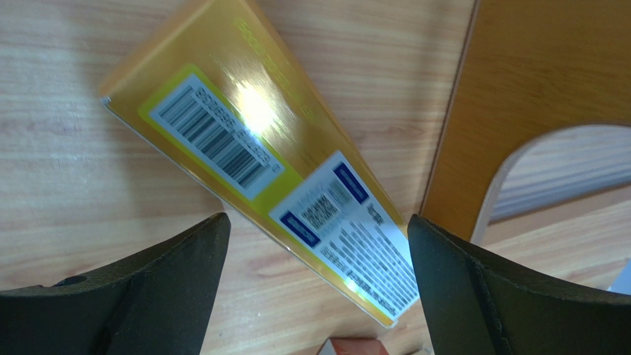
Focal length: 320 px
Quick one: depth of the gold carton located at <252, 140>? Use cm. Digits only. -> 10.1
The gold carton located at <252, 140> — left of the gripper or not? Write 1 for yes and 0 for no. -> 1
